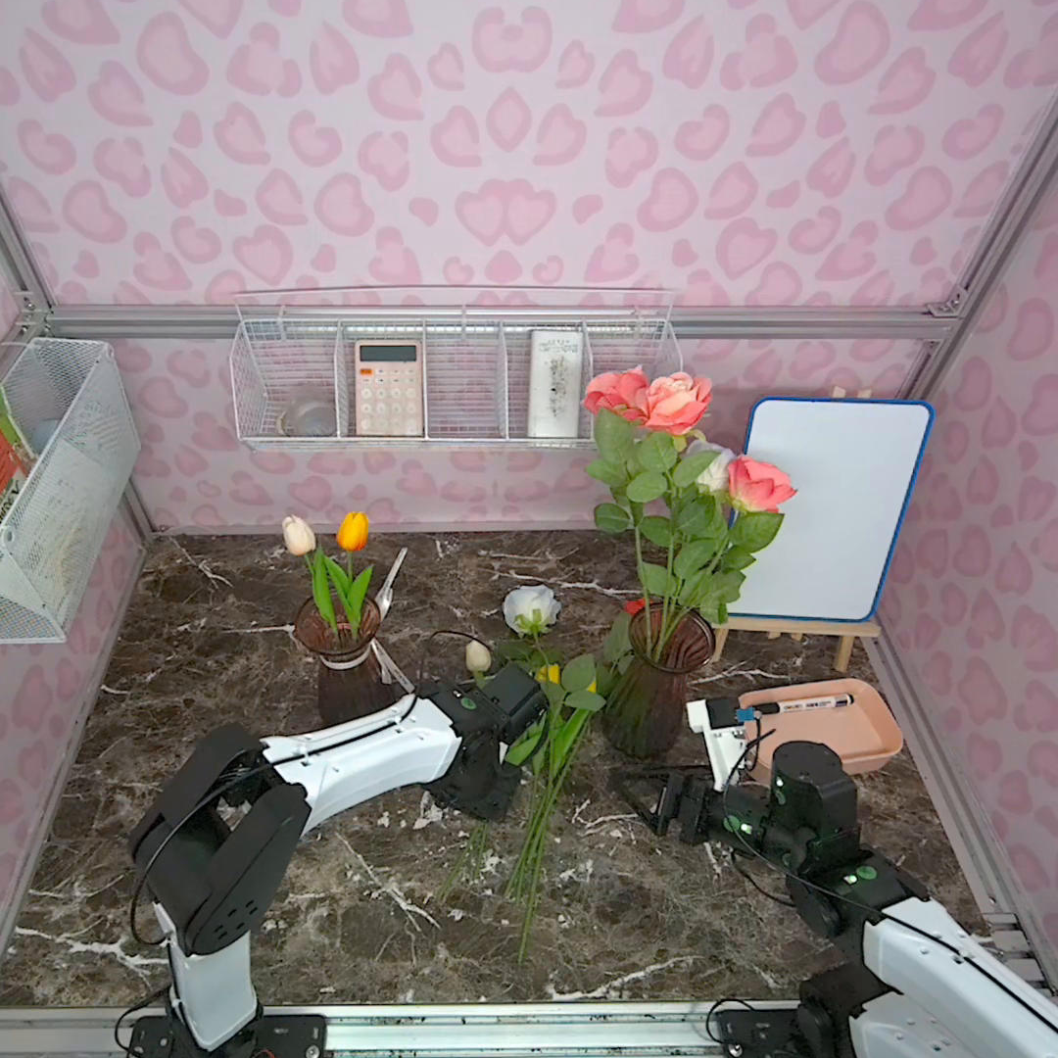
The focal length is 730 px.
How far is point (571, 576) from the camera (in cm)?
116.6
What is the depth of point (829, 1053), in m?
0.66
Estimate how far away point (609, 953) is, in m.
0.81
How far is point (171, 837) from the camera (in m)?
0.44
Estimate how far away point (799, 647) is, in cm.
107.4
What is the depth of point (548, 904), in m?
0.85
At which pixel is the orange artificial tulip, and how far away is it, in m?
(339, 596), 0.863 m
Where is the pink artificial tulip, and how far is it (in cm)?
(298, 534), 81.9 cm
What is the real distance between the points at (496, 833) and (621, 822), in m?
0.16
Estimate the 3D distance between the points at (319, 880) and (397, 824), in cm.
11.1
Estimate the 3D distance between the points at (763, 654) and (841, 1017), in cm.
52.3
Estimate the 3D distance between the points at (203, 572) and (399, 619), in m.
0.34
